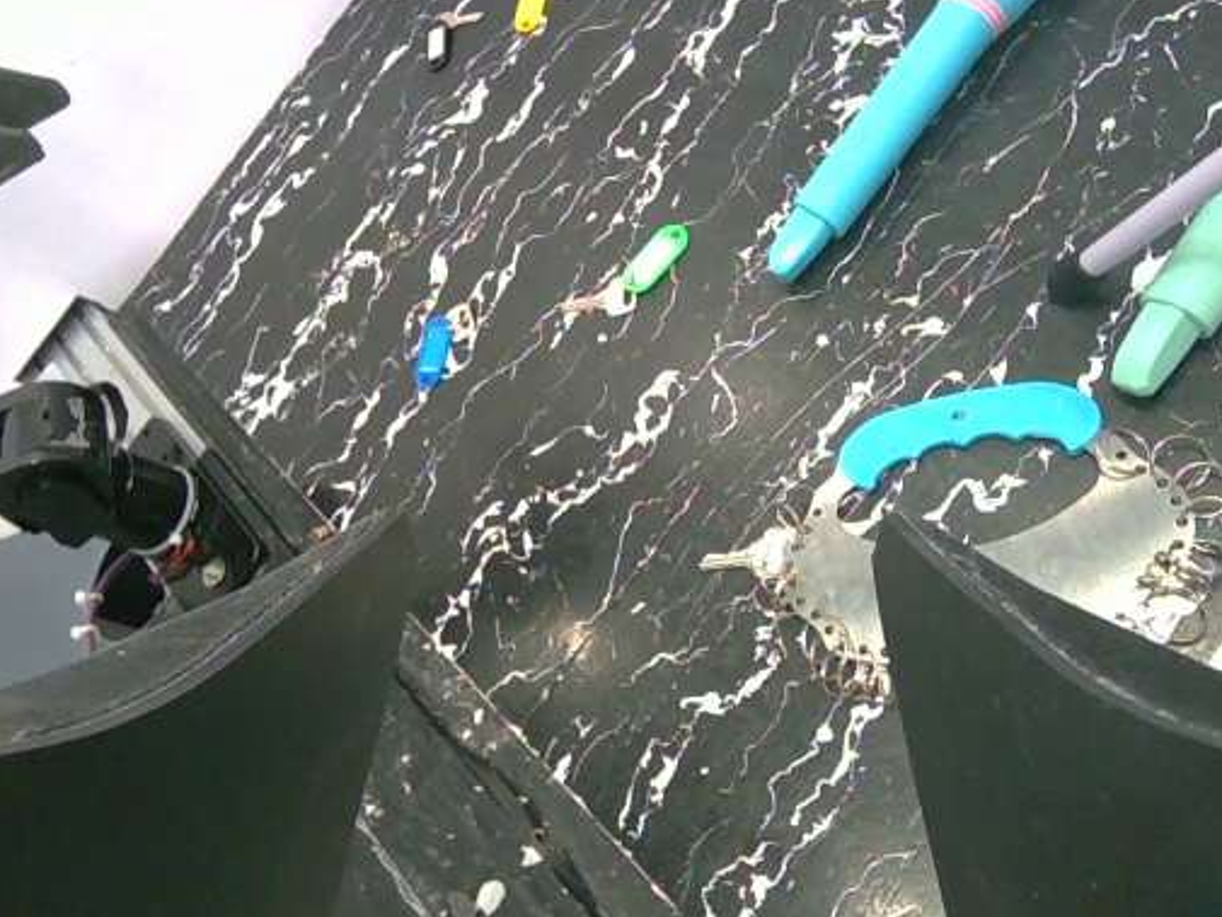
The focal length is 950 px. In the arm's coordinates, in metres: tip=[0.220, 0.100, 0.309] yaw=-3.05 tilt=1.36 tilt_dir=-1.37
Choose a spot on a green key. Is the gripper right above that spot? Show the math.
Green key: at (647, 267)
Going straight down, the gripper lands at: (978, 748)
Gap right in the picture ~ -0.145 m
Gap up in the picture ~ 0.276 m
Picture right, in the arm's axes = (cos(yaw), sin(yaw)) = (cos(-3.05), sin(-3.05)) = (-0.996, -0.091)
Picture up, in the arm's axes = (-sin(yaw), cos(yaw)) = (0.091, -0.996)
Move = gap right * picture right + gap up * picture up = -0.145 * (-0.996, -0.091) + 0.276 * (0.091, -0.996) = (0.170, -0.262) m
New position = tip + move = (0.220, 0.100) + (0.170, -0.262) = (0.390, -0.162) m
Distance to move = sqrt(0.170**2 + (-0.262)**2) = 0.312 m
Lined up (within 0.02 m)? 0.312 >= 0.02, so no
